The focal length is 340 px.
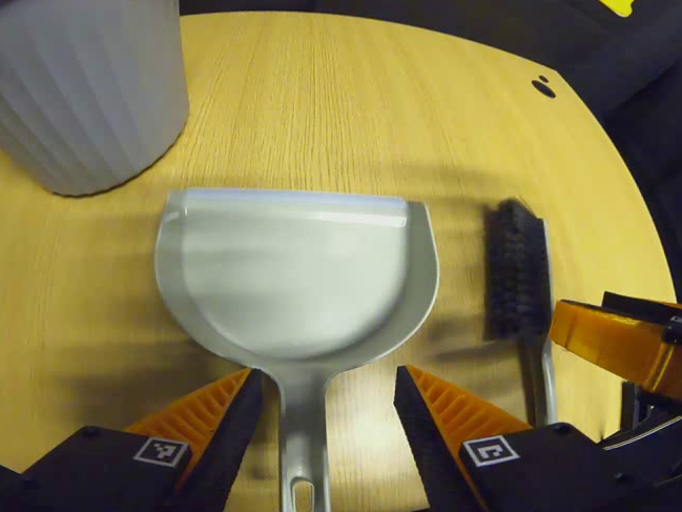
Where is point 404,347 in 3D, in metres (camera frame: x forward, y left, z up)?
(0.208, -0.041, -0.067)

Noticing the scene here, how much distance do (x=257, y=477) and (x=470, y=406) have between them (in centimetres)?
14.4

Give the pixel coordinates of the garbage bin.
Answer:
(70, 75)

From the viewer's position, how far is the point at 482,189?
0.891 ft

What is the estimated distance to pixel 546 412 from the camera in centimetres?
19.5

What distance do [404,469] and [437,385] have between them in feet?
0.379

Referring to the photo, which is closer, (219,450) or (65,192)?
(219,450)

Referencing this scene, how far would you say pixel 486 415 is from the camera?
0.314 feet

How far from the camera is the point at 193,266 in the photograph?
20.3 centimetres

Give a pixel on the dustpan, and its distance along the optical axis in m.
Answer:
(295, 269), 0.216 m

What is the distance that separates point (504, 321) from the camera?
0.717 feet

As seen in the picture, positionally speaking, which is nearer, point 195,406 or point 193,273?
point 195,406

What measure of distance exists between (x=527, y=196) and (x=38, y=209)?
0.436m

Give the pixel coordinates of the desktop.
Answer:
(333,106)

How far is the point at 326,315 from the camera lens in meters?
0.208

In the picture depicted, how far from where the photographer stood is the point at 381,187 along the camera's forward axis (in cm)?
25.1

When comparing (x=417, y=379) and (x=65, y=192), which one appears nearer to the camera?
(x=417, y=379)

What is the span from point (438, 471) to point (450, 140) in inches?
11.65

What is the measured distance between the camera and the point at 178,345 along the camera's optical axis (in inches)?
7.16

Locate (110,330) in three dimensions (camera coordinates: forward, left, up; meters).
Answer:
(0.175, 0.147, -0.055)
